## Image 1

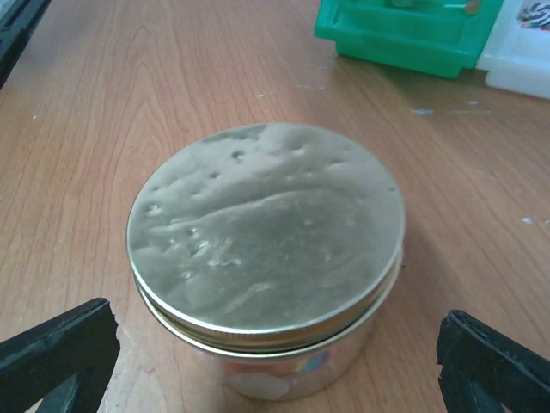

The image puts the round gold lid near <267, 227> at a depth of 10 centimeters.
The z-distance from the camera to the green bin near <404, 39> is 24 centimeters.
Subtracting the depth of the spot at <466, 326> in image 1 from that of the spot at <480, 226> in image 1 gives 9 centimeters.
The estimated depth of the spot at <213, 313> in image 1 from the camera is 8 centimeters.
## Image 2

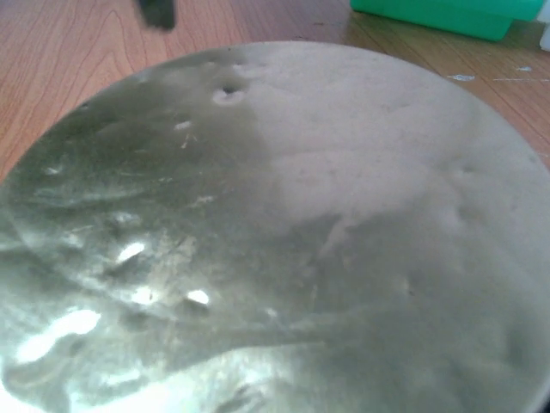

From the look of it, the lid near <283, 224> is 5 centimeters from the camera.
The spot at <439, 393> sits 3 centimeters from the camera.
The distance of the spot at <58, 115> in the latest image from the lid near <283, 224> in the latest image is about 18 centimeters.
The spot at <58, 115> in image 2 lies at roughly 17 centimeters from the camera.
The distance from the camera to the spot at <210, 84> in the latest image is 6 centimeters.
